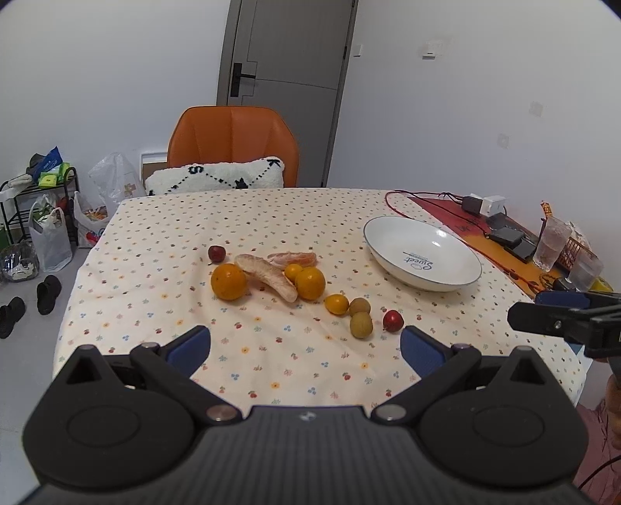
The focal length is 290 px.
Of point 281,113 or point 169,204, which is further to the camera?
point 281,113

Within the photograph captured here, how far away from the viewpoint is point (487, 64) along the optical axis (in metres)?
0.819

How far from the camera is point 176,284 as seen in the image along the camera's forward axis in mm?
336

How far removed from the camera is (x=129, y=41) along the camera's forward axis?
115.1 centimetres

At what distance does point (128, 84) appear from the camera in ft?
4.345

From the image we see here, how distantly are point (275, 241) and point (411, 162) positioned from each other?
1196 millimetres

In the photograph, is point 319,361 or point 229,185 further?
point 229,185

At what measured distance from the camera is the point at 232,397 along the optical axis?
226 mm

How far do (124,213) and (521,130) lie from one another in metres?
1.256

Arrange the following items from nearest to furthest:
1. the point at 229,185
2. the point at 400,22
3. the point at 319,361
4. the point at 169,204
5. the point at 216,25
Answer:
the point at 319,361 < the point at 169,204 < the point at 229,185 < the point at 400,22 < the point at 216,25

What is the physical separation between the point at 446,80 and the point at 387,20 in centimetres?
70.9

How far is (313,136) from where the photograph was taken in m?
2.041

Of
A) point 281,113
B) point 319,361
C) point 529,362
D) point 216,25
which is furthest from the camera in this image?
point 281,113

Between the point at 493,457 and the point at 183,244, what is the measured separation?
1.465ft

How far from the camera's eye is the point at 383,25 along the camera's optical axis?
132.5cm

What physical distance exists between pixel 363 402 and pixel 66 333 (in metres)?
0.326

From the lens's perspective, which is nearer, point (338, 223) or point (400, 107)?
point (338, 223)

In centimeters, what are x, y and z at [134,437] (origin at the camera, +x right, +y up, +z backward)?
(-3.6, -3.7, -4.4)

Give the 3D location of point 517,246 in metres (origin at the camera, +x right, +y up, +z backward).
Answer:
(0.582, 0.035, -0.639)

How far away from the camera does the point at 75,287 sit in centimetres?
29.2

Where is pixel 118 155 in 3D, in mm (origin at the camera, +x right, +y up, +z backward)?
(-1148, 636, -1409)

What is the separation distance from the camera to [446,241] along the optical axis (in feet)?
1.643

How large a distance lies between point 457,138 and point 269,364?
1.258 meters
